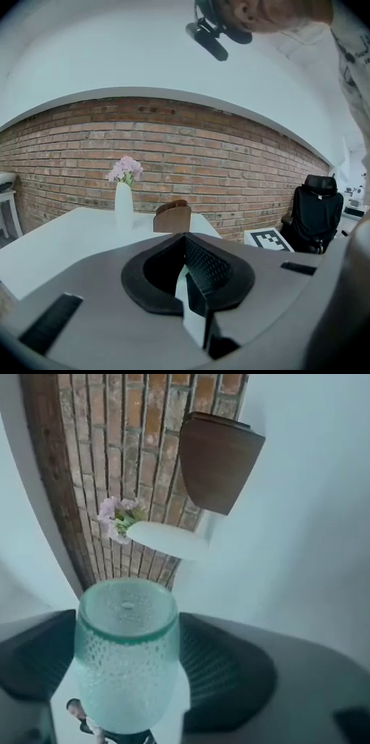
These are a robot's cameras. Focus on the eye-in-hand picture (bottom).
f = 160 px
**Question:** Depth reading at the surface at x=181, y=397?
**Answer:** 29.0 centimetres

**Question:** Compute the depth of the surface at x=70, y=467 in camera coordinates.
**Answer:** 43.8 centimetres

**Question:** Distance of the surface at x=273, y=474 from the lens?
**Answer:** 18.1 centimetres

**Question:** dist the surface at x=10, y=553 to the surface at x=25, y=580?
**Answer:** 74.5 centimetres

